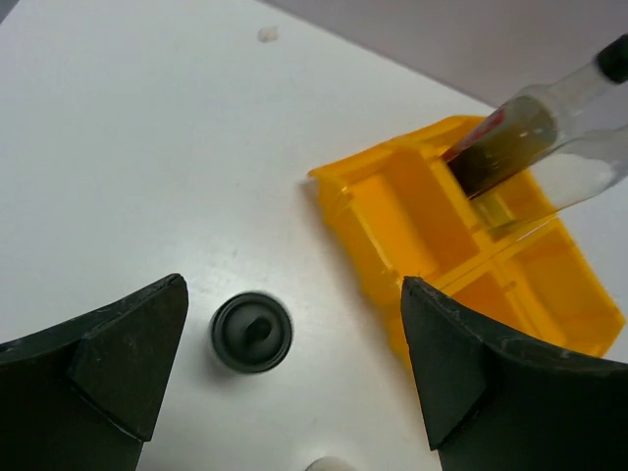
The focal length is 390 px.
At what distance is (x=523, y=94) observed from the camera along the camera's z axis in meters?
0.365

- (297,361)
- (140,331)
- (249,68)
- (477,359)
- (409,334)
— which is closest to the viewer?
(477,359)

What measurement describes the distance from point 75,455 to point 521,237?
17.85 inches

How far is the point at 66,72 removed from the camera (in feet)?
1.375

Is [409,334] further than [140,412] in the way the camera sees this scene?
Yes

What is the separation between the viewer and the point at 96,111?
416 mm

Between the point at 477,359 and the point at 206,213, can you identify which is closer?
the point at 477,359

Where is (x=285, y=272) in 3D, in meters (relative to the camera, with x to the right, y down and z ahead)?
(-0.023, 0.036, 0.420)

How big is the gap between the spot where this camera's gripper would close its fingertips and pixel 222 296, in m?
0.261

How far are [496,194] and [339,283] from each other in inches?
8.81

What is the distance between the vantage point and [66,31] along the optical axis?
433 millimetres

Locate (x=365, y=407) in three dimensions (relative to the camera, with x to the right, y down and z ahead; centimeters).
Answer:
(6.2, 17.6, 40.0)

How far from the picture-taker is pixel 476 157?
415 mm

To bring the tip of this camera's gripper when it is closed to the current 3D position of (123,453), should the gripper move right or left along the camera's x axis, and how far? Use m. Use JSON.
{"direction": "left", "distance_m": 0.043}

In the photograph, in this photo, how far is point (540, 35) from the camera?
475 mm

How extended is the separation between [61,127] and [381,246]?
35.4 cm

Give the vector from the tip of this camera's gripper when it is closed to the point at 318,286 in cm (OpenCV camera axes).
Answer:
(1.9, 3.5, 27.7)

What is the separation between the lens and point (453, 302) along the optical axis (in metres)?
0.112

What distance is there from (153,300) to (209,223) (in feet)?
0.994

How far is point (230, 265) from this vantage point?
0.406m

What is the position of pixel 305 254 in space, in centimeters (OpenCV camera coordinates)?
(-0.1, 1.7, 43.3)

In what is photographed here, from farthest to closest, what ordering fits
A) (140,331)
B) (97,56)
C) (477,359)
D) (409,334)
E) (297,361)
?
(97,56) → (297,361) → (409,334) → (140,331) → (477,359)

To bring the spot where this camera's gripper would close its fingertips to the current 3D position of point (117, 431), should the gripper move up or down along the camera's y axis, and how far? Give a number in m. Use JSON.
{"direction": "down", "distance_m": 0.032}

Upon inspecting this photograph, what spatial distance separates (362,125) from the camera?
510 mm

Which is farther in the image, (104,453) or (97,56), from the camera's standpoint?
(97,56)

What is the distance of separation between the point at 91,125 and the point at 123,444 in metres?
0.400

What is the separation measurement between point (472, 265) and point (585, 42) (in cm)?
32.7
